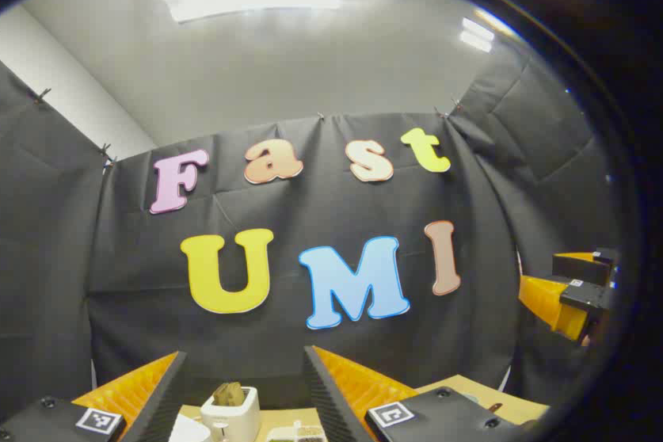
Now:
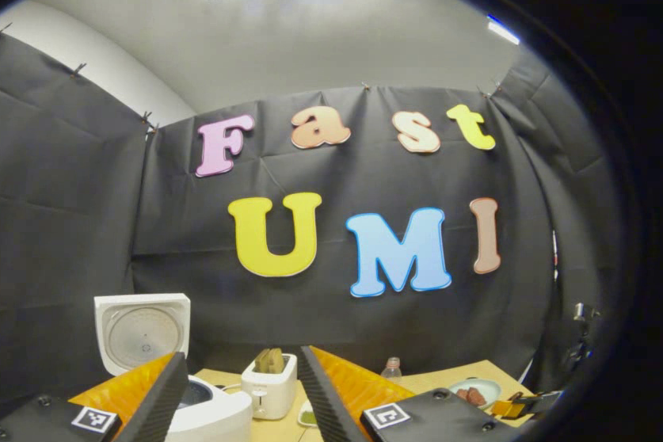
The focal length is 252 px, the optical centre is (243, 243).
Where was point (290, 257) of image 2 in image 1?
[243, 293]
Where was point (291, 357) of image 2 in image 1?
[250, 389]
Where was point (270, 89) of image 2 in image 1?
[228, 122]
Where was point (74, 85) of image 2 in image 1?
[36, 112]
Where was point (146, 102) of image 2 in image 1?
[105, 134]
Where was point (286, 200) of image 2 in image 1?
[238, 237]
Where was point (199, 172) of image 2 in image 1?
[153, 209]
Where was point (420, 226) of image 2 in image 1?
[374, 255]
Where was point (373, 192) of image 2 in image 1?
[326, 224]
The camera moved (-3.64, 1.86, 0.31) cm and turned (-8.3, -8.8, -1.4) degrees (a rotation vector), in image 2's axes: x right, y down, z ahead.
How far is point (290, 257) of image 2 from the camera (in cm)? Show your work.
Same point in image 1: (243, 293)
Lens distortion: too large to triangulate
Estimated depth ≈ 90.3 cm
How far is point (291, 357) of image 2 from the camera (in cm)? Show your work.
Same point in image 1: (250, 389)
Lens distortion: too large to triangulate
Estimated depth ≈ 74.4 cm
